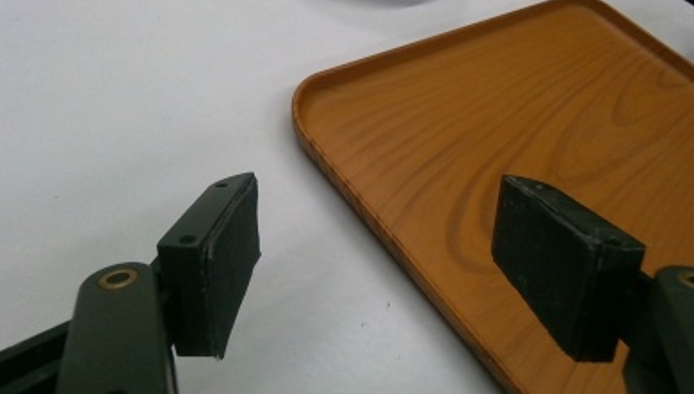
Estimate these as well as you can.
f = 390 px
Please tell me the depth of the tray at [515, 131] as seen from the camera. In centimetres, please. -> approximately 24.6 centimetres
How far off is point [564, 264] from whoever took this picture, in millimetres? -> approximately 79 millimetres
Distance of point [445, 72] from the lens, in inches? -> approximately 10.2 inches
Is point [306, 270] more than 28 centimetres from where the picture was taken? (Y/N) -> N
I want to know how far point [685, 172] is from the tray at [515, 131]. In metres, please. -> approximately 0.137 metres
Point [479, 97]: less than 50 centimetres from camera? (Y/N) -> Y
